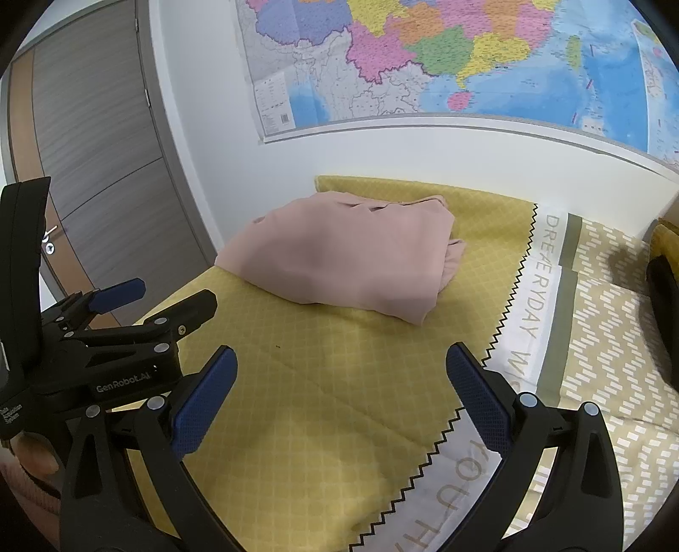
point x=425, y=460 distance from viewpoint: 138 mm
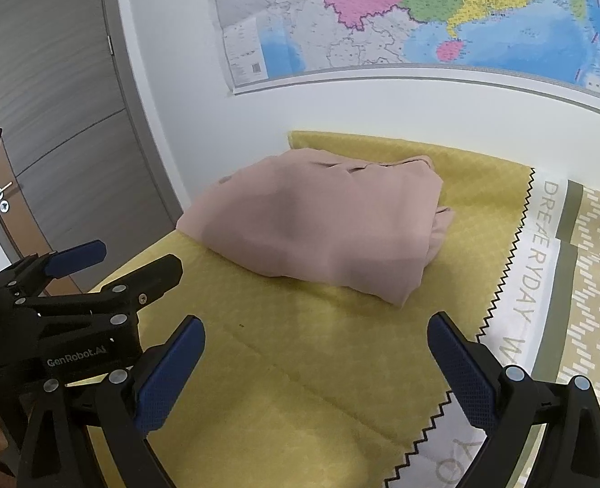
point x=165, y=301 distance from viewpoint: 290 mm
